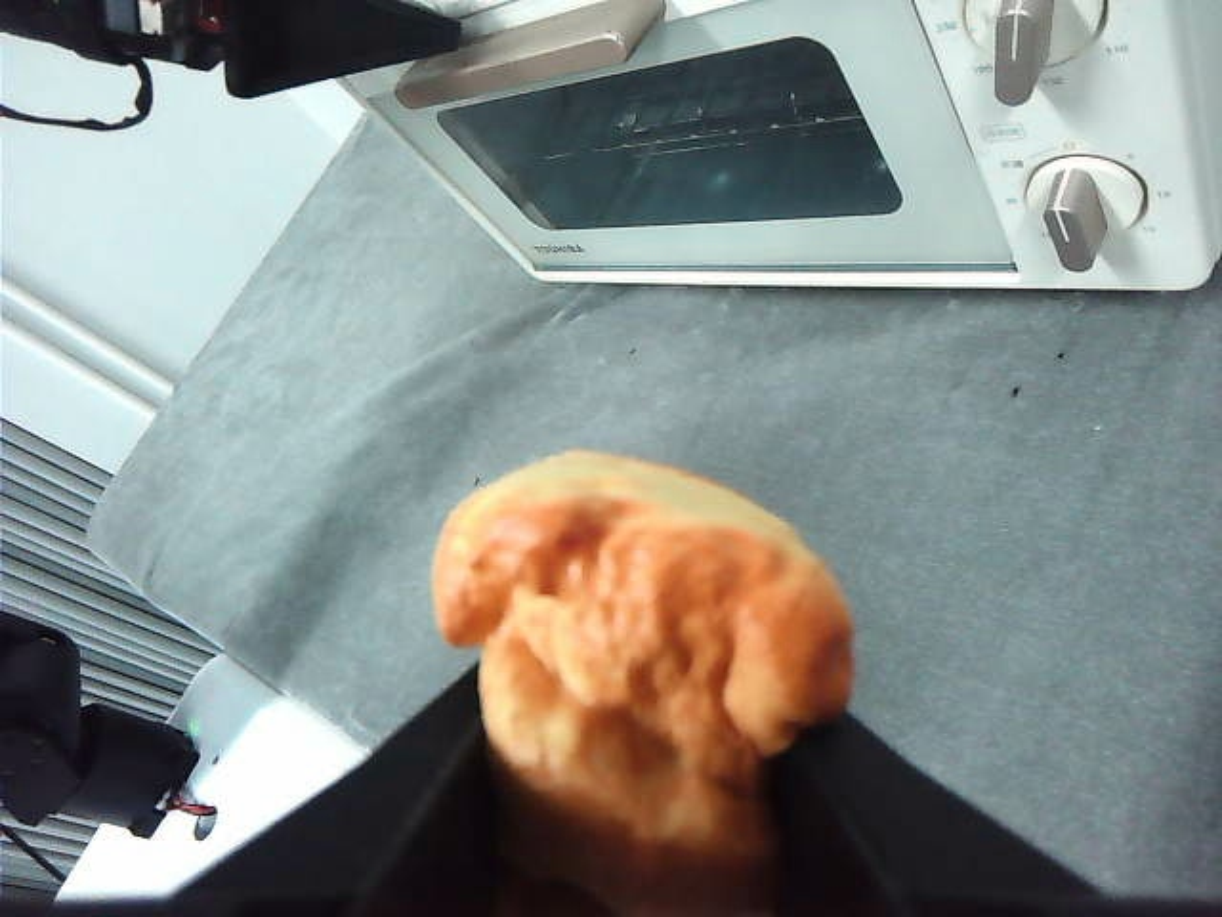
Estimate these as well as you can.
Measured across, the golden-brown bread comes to 3.9 cm.
